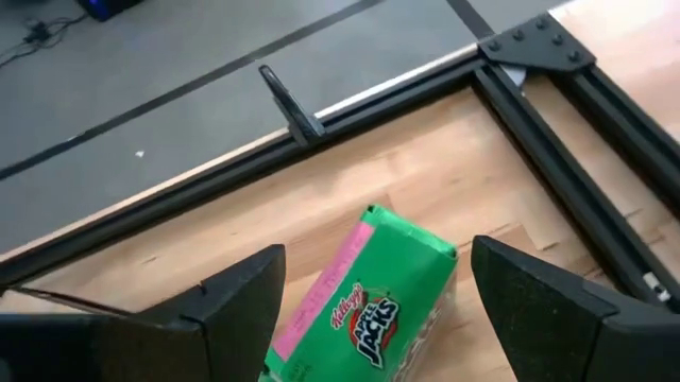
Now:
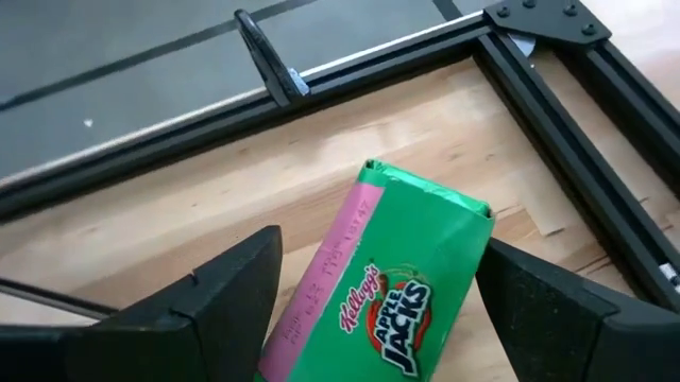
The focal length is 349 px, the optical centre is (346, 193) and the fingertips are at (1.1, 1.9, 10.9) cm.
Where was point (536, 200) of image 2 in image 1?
[531, 217]
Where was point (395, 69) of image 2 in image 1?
[401, 105]
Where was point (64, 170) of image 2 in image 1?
[127, 211]
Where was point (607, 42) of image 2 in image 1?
[594, 67]
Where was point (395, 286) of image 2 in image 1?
[372, 301]
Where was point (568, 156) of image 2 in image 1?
[557, 177]
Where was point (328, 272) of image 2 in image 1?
[328, 284]
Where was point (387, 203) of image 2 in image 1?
[375, 240]
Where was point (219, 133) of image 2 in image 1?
[251, 171]
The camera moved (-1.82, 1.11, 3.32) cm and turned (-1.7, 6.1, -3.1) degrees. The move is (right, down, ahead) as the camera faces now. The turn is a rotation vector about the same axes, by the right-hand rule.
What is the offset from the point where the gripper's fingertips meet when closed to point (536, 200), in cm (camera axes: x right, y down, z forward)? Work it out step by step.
In image 1: (531, 217)
Lens distortion: small
Without the rotation = (531, 217) rotated by (1.7, -6.1, 3.1) degrees = (484, 214)
Shift in x = 484 - 536 = -52 px
Pixels from centre = 484 - 346 = 138 px
Depth = (focal length * move right - pixels from centre * move ahead) / shift = (349 * (-1.82) - 138 * 3.32) / (-52) = (-635.18 - 458.16) / (-52) = -1093.34 / (-52) = 21.0 cm
Right of the camera = (x - centre x) * depth / focal length = (536 - 346) * 21.0 / 349 = 11.4 cm
Down from the camera = (y - centre y) * depth / focal length = (200 - 193) * 21.0 / 349 = 0.4 cm
Offset = (right, down, depth) - fingertips = (11.4, 0.4, 21.0) - (1.1, 1.9, 10.9) = (10.3, -1.5, 10.1) cm
If I closed now, would that point be between the fingertips? no
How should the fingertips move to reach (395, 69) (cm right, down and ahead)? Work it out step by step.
In image 1: (401, 105)
Lens distortion: small
Without the rotation = (401, 105) rotated by (1.7, -6.1, 3.1) degrees = (369, 97)
Shift in y = 97 - 69 = 28 px
Pixels from centre = 97 - 193 = -96 px
Depth = (focal length * move down - pixels from centre * move ahead) / shift = (349 * 1.11 - (-96) * 3.32) / 28 = (387.39 - (-318.72)) / 28 = 706.11 / 28 = 25.2 cm
Right of the camera = (x - centre x) * depth / focal length = (395 - 346) * 25.2 / 349 = 3.5 cm
Down from the camera = (y - centre y) * depth / focal length = (69 - 193) * 25.2 / 349 = -9.0 cm
Offset = (right, down, depth) - fingertips = (3.5, -9.0, 25.2) - (1.1, 1.9, 10.9) = (2.4, -10.9, 14.3) cm
If I closed now, would that point be between the fingertips? no
